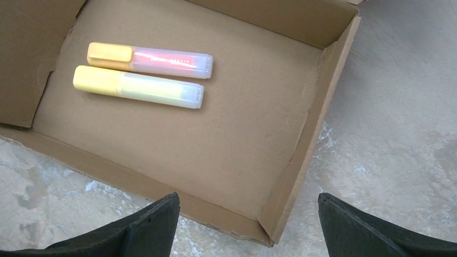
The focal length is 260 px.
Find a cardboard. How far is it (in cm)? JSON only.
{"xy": [224, 153], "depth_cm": 24.4}
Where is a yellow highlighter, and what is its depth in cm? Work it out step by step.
Pixel: (99, 80)
Endpoints: (74, 76), (202, 97)
Span in pixels = √((202 - 74)² + (97 - 76)²) = 130 px
Real span ≈ 11.7 cm
Distance from the camera = focal length × real span / span in pixels = 260 × 11.7 / 130 = 23.4 cm
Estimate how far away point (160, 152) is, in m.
0.243
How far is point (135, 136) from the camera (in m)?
0.245
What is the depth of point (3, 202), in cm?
23.9
